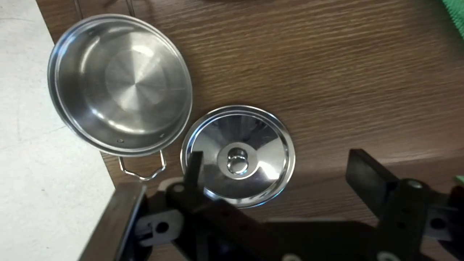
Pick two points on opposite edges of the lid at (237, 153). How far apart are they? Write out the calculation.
True size ≈ 9.1 cm
Edge pixels: (186, 135), (291, 173)
Size in pixels = √((291 - 186)² + (173 - 135)²) = 112 px
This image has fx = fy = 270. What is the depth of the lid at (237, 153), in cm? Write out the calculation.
Distance from the camera = focal length · true size / size in pixels = 270 · 9.1 / 112 = 21.9 cm
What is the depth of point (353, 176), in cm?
15.5
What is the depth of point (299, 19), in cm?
18.8
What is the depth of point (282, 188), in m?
0.222
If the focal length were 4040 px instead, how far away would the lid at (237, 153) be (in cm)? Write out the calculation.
Distance from the camera = focal length · true size / size in pixels = 4040 · 9.1 / 112 = 328.2 cm
